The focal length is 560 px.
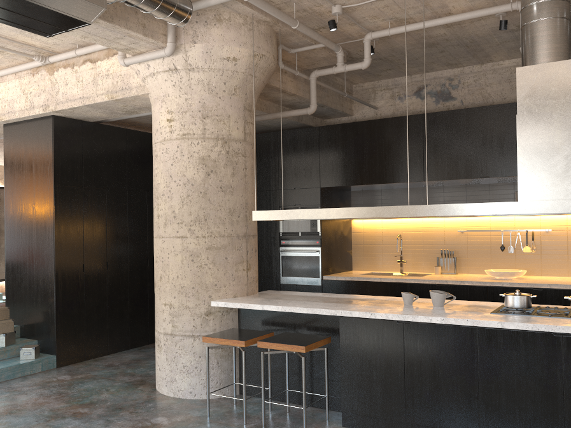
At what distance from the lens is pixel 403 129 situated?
7.19 meters

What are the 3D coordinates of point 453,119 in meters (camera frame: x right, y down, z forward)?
(2.03, -1.14, 6.86)

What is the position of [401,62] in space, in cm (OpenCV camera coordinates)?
(155, -201, 755)

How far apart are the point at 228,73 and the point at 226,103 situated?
0.28m

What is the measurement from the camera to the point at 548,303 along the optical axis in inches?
248

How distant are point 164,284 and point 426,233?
408 cm

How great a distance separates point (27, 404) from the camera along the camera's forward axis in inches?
208

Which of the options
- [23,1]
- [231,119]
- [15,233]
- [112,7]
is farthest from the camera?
[15,233]

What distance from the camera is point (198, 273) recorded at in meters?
5.40

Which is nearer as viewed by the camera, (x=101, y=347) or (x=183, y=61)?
(x=183, y=61)

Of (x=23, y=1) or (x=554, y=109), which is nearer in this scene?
(x=23, y=1)

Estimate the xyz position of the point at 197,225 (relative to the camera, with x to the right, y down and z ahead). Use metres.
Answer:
(-0.85, 0.11, 5.41)

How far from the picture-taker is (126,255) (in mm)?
7643

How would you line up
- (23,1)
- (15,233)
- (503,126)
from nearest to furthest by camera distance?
1. (23,1)
2. (503,126)
3. (15,233)

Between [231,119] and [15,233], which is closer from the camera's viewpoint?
[231,119]

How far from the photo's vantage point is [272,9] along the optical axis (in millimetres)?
5054

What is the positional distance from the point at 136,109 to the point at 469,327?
440cm

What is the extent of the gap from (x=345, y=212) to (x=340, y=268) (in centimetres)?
359

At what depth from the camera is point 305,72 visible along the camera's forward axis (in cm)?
740

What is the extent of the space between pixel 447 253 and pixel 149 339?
4335 mm

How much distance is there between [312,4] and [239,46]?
2.81 feet

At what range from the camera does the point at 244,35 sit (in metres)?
5.38

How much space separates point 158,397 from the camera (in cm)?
543
